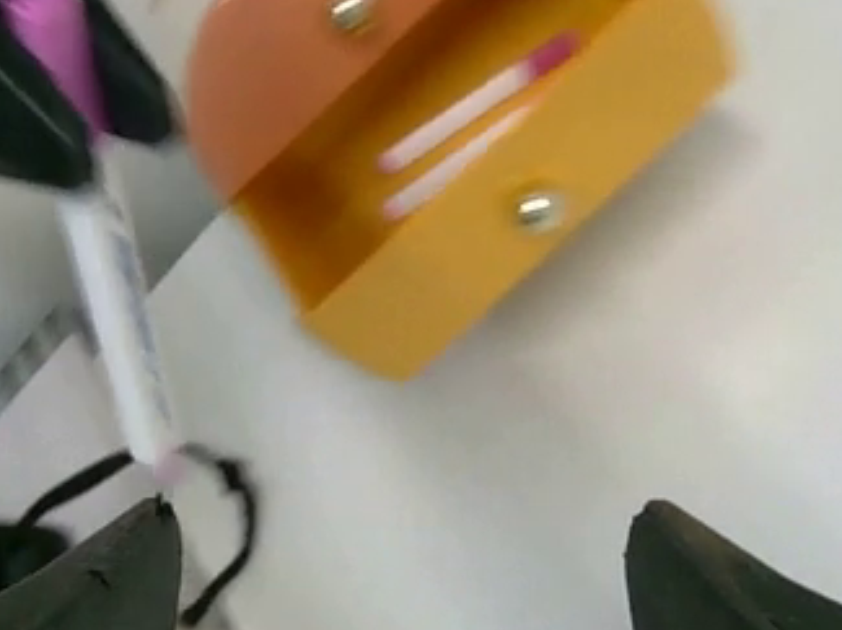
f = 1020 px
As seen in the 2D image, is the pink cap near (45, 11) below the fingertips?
No.
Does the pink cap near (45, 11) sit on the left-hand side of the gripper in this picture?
Yes.
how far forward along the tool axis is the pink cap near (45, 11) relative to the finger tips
9.0 cm.
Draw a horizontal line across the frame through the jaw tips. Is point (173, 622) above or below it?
Below.
